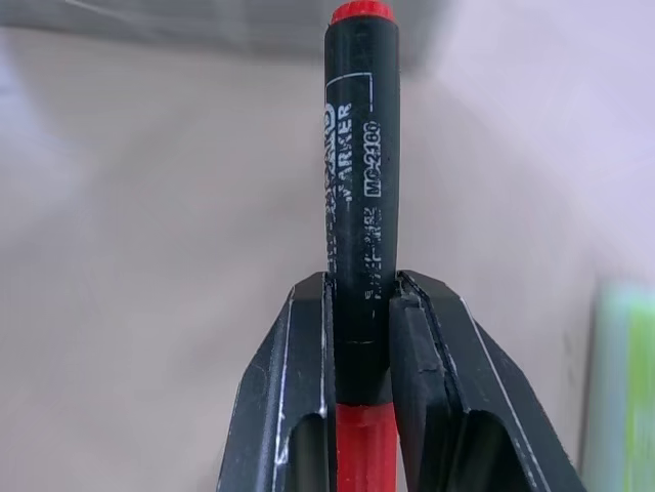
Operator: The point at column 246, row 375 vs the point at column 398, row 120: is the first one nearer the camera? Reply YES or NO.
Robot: YES
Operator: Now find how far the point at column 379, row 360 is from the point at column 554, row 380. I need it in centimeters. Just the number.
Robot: 9.7
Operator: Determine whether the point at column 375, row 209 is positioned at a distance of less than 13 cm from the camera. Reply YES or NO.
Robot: YES
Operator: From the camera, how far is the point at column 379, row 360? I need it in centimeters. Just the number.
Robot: 8.8
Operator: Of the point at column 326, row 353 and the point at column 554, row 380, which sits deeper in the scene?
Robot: point at column 554, row 380
